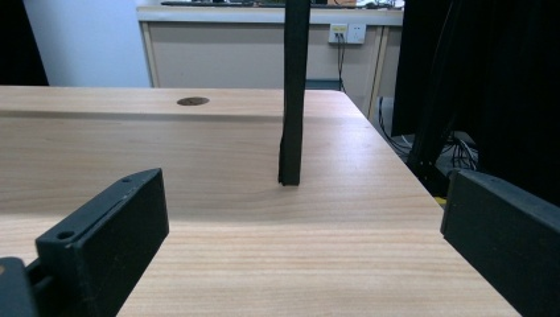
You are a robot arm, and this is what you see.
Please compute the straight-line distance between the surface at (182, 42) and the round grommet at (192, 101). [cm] ~113.2 cm
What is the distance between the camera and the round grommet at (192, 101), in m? ~0.456 m
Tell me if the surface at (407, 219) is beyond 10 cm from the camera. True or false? true
